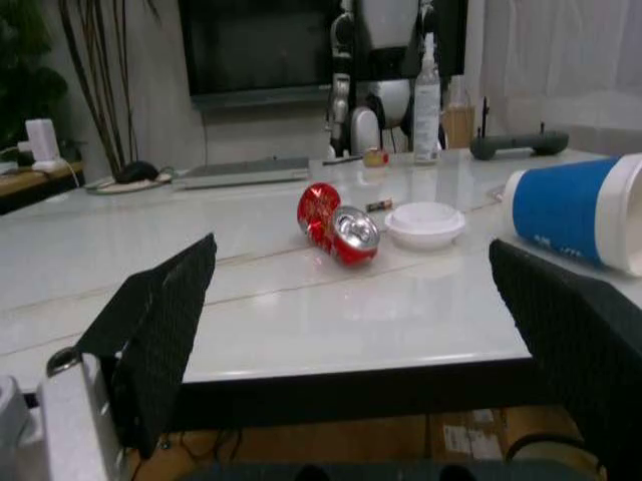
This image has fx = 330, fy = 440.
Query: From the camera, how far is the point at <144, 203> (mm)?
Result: 636 mm
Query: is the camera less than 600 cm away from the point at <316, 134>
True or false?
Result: true
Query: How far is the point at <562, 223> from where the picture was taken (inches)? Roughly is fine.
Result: 12 in
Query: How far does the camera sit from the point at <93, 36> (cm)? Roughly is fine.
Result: 201 cm
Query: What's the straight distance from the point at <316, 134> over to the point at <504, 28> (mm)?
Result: 1279 mm
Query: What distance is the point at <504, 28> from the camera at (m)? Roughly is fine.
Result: 1.85 m
